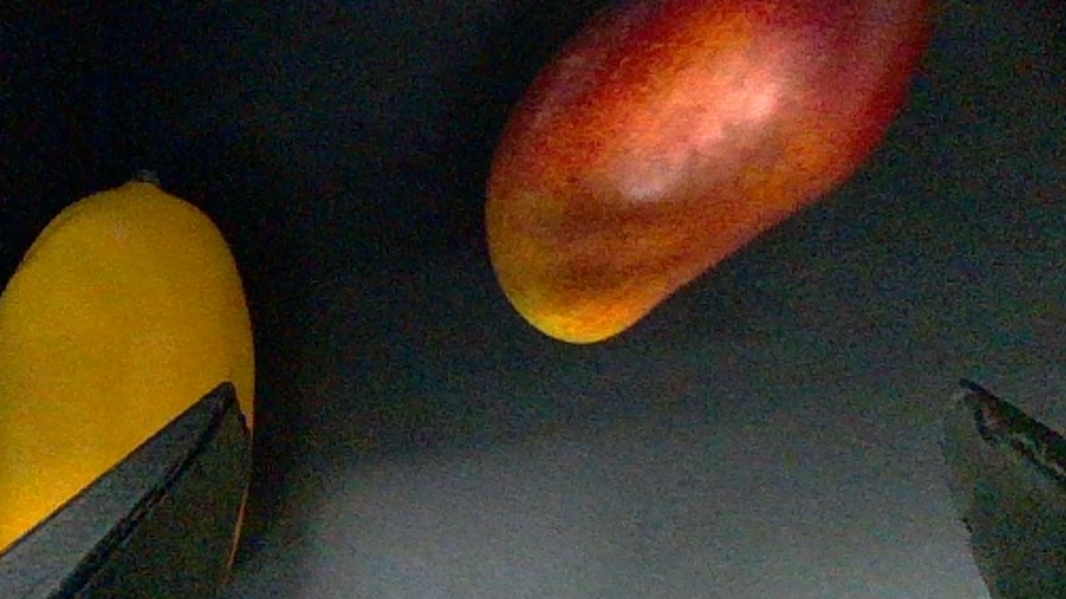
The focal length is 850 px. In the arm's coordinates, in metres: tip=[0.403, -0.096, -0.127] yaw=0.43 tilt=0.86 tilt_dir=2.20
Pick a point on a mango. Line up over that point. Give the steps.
Mango: at (708, 111)
Going straight down, the gripper lands at: (632, 450)
Error right in the picture ~ 0.019 m
Error up in the picture ~ 0.059 m
Picture right, in the arm's axes = (cos(yaw), sin(yaw)) = (cos(0.43), sin(0.43)) = (0.909, 0.417)
Picture up, in the arm's axes = (-sin(yaw), cos(yaw)) = (-0.417, 0.909)
Move = error right * picture right + error up * picture up = 0.019 * (0.909, 0.417) + 0.059 * (-0.417, 0.909) = (-0.007, 0.062) m
Goal = tip + move = (0.403, -0.096) + (-0.007, 0.062) = (0.396, -0.034) m
Distance to move = sqrt((-0.007)**2 + 0.062**2) = 0.062 m
Lined up before moving (within 0.02 m)? 0.062 >= 0.02, so no
